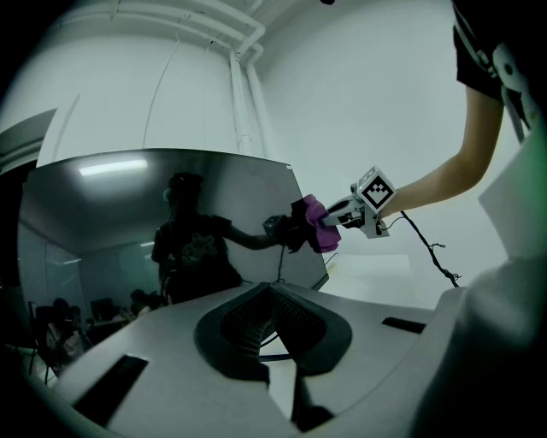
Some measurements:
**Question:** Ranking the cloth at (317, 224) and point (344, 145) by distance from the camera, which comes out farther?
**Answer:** Point (344, 145)

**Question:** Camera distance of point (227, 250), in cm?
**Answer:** Around 20.2 centimetres

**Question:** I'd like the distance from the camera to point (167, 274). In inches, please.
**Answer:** Around 5.4 inches

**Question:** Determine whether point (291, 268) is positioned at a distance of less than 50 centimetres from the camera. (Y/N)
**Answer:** Y

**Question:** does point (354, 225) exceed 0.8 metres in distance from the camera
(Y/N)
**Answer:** N

